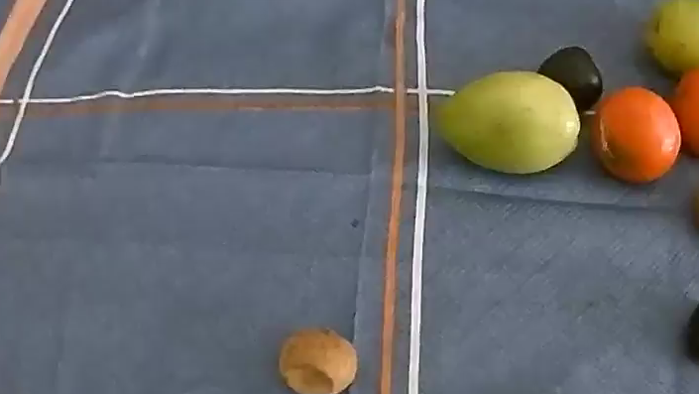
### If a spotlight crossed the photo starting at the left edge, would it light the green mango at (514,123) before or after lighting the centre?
After.

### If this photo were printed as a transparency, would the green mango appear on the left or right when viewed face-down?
Left.

